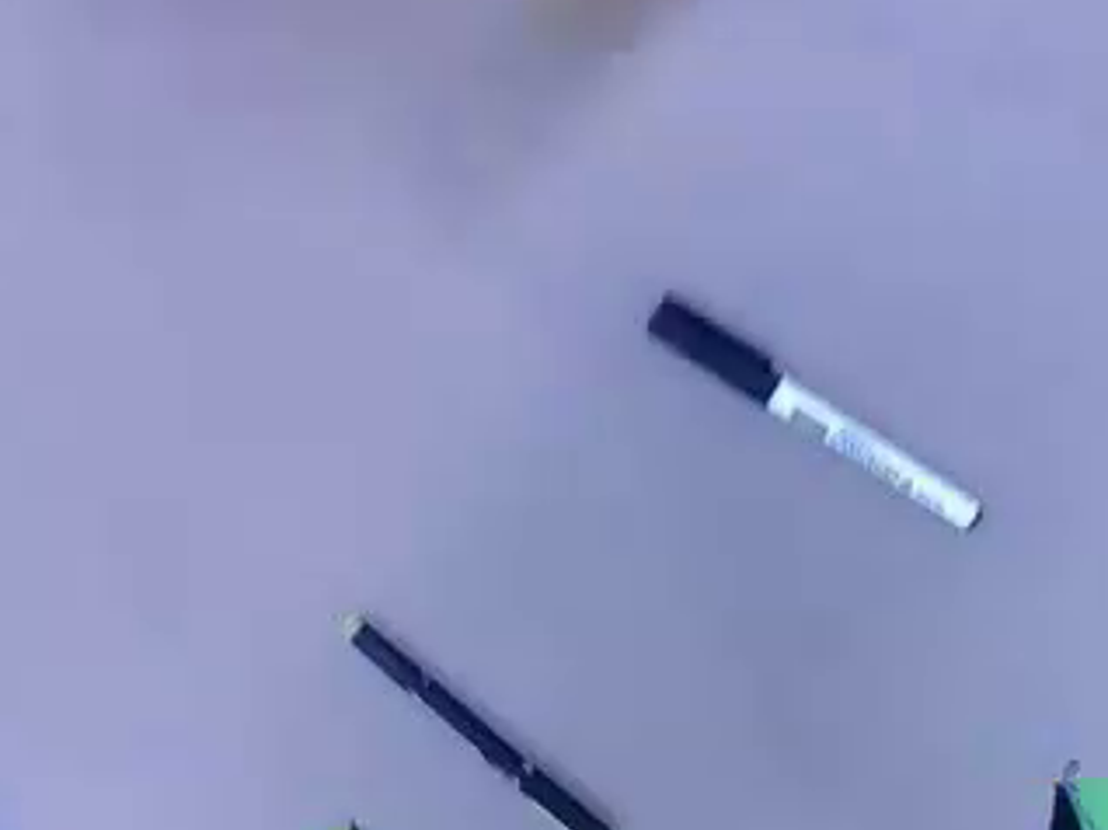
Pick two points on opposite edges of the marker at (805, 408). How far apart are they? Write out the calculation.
Actual span ≈ 13.7 cm
Edges: (657, 311), (978, 521)
Span in the image = √((978 − 657)² + (521 − 311)²) = 384 px
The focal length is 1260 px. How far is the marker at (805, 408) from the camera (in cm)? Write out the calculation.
Distance = focal length × actual span / span in the image = 1260 × 13.7 / 384 = 45.0 cm
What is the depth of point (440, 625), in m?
0.467
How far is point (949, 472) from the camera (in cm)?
44.5
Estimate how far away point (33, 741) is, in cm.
49.0
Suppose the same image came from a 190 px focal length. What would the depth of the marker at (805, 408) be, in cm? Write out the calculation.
Distance = focal length × actual span / span in the image = 190 × 13.7 / 384 = 6.8 cm
